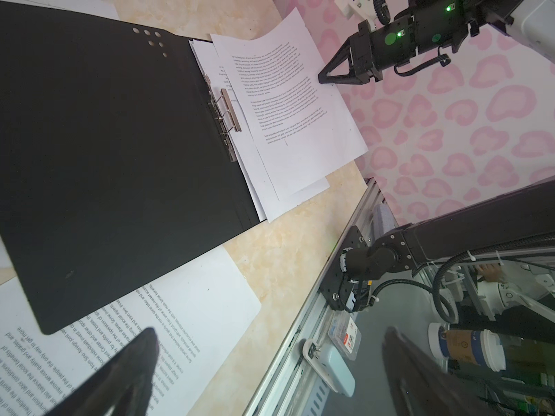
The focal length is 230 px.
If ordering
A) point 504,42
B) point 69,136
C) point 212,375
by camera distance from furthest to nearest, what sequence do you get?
point 504,42 > point 212,375 > point 69,136

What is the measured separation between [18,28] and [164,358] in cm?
36.2

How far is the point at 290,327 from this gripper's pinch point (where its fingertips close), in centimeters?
31.6

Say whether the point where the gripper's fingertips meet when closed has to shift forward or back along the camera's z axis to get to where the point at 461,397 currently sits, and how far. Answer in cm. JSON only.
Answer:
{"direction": "back", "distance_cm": 3.2}

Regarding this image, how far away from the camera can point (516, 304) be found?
3.402ft

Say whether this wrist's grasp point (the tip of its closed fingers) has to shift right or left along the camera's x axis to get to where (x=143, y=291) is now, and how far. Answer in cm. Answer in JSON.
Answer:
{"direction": "left", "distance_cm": 14.5}

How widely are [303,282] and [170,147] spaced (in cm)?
30.0

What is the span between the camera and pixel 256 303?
34.8 cm

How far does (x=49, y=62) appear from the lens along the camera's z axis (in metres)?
0.241

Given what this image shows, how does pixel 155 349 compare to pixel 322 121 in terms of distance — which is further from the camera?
pixel 322 121

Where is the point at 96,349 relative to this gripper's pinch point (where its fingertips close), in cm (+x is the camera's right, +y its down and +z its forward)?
(-17.0, 7.7, 12.3)

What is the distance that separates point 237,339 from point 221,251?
0.112 m

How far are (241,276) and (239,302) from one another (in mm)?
33

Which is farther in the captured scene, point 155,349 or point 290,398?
point 290,398

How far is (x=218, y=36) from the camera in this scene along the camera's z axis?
0.418 m

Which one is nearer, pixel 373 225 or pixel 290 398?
pixel 290 398

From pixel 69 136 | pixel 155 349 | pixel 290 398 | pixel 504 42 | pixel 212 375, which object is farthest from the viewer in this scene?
pixel 504 42

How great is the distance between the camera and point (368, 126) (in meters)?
0.662

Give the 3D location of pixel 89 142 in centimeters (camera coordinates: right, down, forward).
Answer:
(-20.8, -6.8, 24.9)

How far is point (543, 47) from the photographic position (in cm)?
27.8

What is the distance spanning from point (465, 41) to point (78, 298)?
75.2 cm

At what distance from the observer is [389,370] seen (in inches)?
3.59

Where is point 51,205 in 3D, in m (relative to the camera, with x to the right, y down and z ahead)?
(-0.220, -0.003, 0.217)

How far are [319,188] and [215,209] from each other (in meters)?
0.260

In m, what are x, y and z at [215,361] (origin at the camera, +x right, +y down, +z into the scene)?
(-0.078, 0.181, 0.289)

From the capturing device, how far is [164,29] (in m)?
0.349

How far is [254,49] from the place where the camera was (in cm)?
47.3
